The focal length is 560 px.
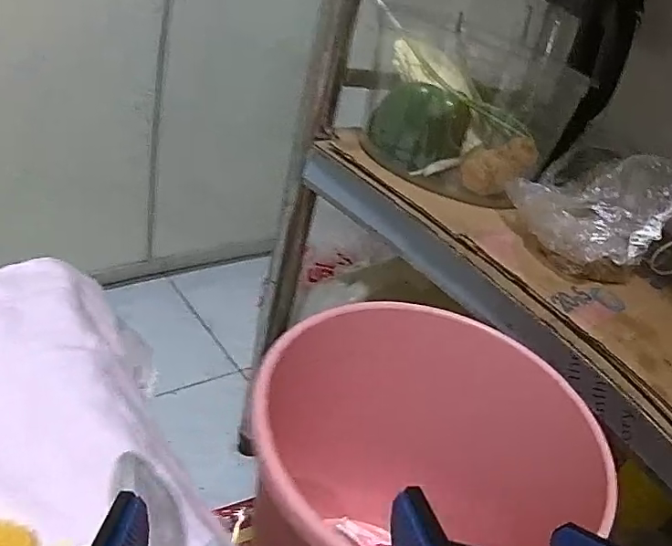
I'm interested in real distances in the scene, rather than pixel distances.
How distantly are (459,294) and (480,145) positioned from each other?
151mm

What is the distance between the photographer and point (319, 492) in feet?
1.49

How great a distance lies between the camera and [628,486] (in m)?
0.55

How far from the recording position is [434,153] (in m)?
0.52

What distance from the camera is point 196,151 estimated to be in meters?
1.05

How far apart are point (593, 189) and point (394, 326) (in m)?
0.22

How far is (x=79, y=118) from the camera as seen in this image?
86.7 cm

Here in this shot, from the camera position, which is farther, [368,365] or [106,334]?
[368,365]

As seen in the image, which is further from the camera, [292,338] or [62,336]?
[292,338]

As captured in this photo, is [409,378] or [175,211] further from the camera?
[175,211]

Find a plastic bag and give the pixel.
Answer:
[598, 216]

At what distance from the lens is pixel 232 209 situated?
119.0cm

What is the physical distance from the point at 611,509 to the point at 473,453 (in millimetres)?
149

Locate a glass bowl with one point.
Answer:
(461, 125)

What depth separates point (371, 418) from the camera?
1.378ft

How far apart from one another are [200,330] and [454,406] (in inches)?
30.05

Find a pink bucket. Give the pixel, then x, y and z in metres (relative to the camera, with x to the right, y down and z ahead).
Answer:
[507,417], at (0.127, 0.102, 0.389)

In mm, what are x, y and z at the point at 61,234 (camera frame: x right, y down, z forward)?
(-506, -86, 963)

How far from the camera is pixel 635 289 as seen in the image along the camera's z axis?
0.45m

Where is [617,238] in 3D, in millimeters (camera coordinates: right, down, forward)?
(225, -34, 411)
